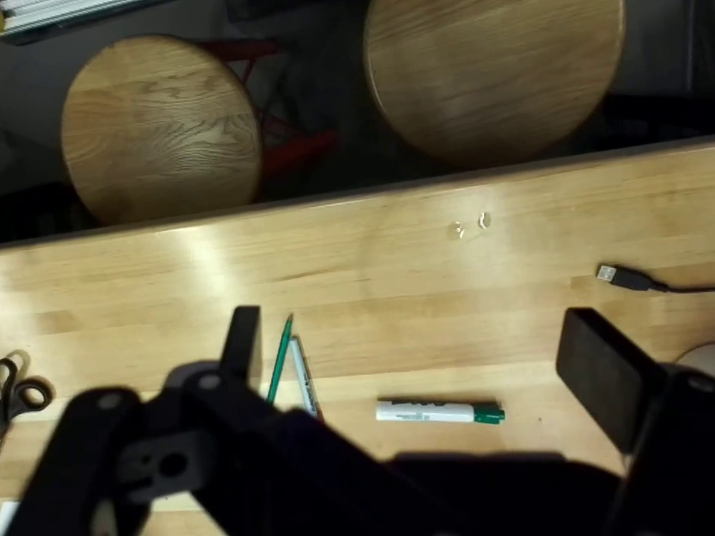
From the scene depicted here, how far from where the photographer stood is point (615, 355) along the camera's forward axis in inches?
5.42

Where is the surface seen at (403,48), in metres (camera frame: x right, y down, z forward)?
(0.061, -0.300, 0.752)

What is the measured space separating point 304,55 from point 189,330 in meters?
1.04

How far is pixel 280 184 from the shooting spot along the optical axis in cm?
146.8

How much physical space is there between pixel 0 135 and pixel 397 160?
1195 mm

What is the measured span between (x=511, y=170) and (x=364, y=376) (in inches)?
9.27

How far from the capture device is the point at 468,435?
0.55m

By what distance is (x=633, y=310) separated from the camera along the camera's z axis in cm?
49.7

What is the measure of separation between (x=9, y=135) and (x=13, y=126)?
0.03 metres

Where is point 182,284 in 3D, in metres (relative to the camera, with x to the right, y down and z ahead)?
(-0.175, 0.017, 0.531)

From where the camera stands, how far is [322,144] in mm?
1316

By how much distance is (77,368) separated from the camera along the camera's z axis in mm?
572

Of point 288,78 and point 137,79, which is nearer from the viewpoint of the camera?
point 137,79

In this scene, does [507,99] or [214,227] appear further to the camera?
[507,99]

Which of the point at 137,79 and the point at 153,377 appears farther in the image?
the point at 137,79

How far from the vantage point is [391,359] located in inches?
20.93

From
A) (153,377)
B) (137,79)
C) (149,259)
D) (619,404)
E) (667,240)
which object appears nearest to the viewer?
(619,404)

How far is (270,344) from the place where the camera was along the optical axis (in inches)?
21.24

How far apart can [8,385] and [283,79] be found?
1048 millimetres

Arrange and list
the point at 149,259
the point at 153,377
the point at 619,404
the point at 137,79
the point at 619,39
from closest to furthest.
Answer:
the point at 619,404
the point at 149,259
the point at 153,377
the point at 619,39
the point at 137,79

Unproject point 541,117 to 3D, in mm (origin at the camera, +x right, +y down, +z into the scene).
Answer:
(247, -205, 765)

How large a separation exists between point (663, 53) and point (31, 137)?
1.68 m

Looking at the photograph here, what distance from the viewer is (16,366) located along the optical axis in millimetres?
578
